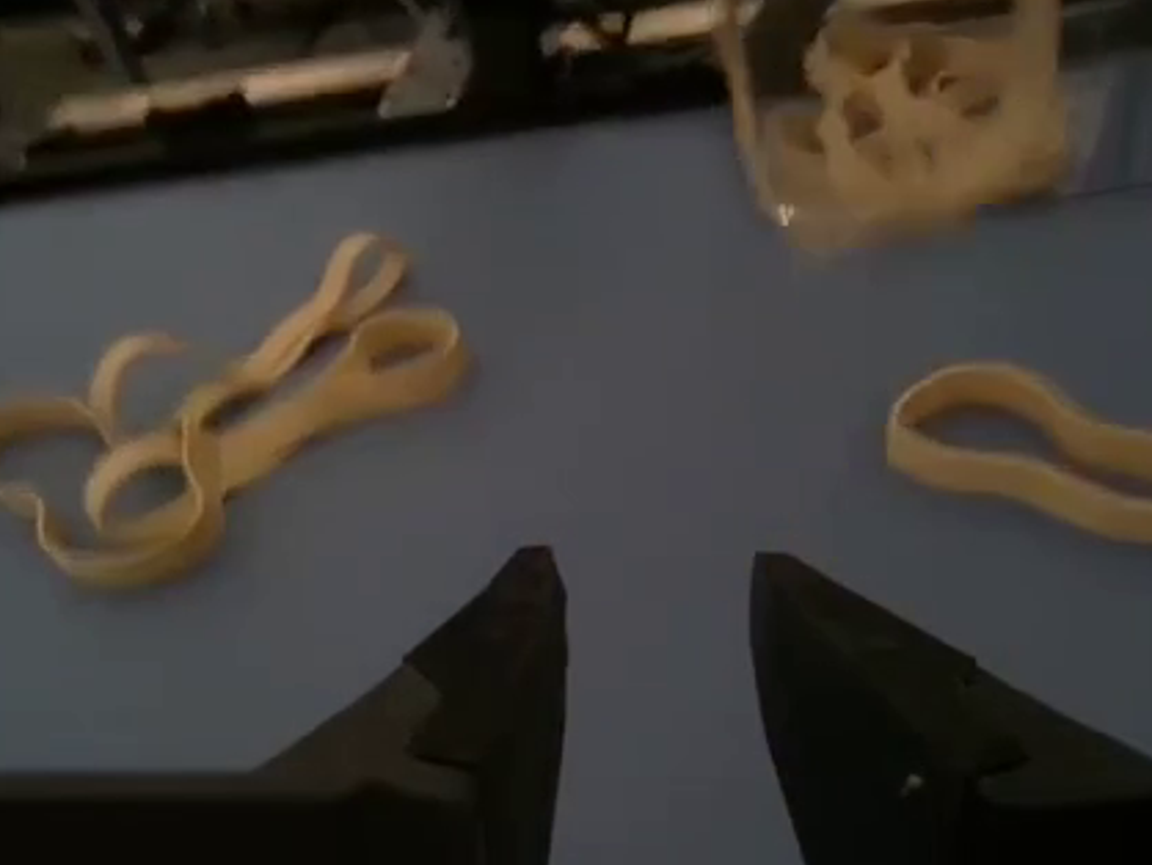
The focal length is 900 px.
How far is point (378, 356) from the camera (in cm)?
36.8
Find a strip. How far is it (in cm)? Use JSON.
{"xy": [398, 367], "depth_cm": 34.2}
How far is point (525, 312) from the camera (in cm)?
38.5
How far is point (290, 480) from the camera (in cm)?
32.7
